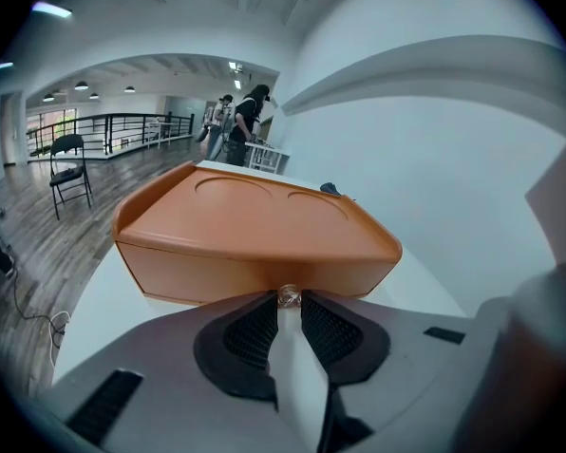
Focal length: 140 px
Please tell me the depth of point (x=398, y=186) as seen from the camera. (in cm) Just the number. 48.1
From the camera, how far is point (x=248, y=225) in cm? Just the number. 11.5
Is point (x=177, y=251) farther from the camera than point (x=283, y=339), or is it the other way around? point (x=283, y=339)
